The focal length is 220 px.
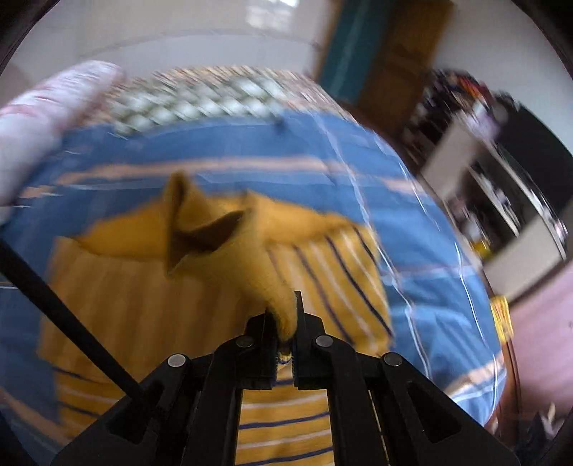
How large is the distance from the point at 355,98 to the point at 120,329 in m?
3.386

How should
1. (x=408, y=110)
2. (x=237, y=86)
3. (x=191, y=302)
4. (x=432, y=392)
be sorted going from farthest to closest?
1. (x=408, y=110)
2. (x=237, y=86)
3. (x=191, y=302)
4. (x=432, y=392)

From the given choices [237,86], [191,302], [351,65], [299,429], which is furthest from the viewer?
[351,65]

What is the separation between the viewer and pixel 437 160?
4.193ft

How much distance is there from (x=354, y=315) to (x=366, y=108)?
2.995 meters

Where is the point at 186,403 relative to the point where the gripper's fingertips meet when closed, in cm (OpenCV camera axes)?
(-3.2, 1.9, -7.8)

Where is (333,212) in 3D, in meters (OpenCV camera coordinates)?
(0.073, -0.043, 0.322)

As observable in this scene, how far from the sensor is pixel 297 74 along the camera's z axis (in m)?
0.913

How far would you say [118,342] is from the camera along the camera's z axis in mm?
162

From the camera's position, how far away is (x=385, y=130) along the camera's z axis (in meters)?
2.102

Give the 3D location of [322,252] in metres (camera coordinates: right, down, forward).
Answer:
(0.047, 0.015, 0.270)

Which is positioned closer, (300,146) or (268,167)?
(268,167)

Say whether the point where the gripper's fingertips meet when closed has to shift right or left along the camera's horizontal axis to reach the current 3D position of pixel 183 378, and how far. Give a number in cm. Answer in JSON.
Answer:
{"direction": "left", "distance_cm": 3.3}

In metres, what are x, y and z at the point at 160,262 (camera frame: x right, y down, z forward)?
(-0.145, 0.025, 0.225)

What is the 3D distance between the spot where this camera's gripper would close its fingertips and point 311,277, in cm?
12.3

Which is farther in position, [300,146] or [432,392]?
[300,146]

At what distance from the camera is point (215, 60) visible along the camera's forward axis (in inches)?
49.78

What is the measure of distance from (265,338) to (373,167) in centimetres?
44.0

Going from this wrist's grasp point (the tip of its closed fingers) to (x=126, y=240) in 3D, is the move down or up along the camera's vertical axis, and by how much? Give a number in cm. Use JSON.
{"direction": "up", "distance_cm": 3.5}

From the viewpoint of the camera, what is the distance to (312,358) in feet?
0.240

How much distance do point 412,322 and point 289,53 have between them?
202.4 centimetres

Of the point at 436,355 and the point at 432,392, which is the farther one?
the point at 436,355

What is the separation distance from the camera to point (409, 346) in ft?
0.712

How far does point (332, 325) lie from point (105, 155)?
19.60 inches

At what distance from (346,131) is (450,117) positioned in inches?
63.33

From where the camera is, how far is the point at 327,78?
87.84 inches

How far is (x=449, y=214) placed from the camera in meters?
1.218
